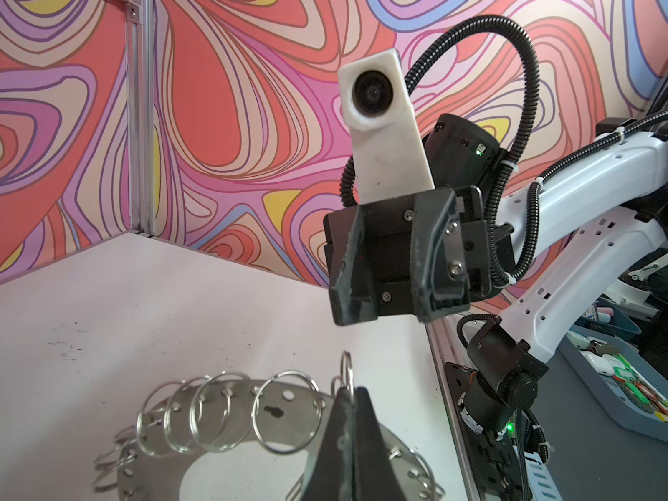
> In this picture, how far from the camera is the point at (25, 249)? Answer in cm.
About 51.9 cm.
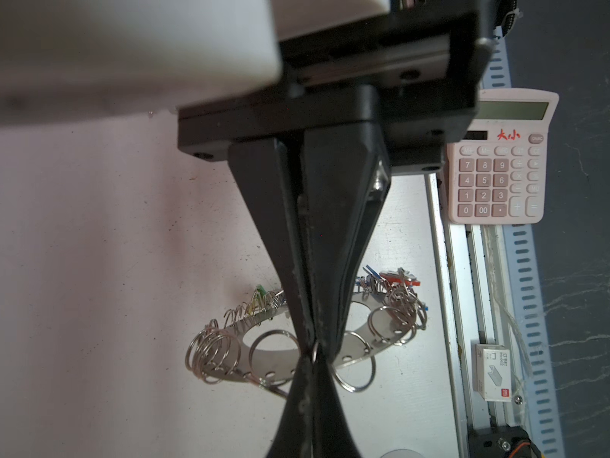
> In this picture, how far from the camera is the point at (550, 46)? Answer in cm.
About 34.0 cm.
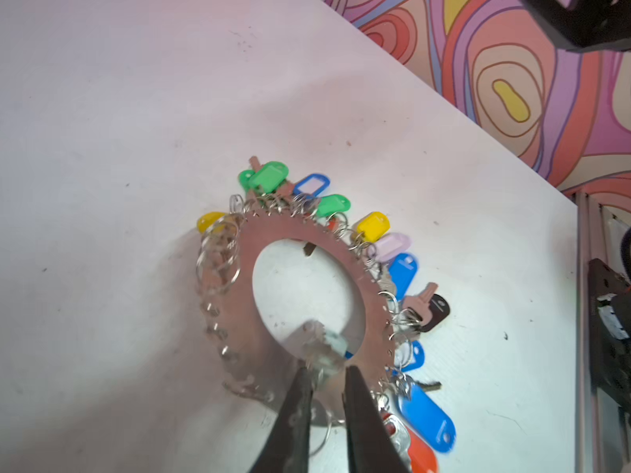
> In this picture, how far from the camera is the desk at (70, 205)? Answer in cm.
About 18.2 cm.
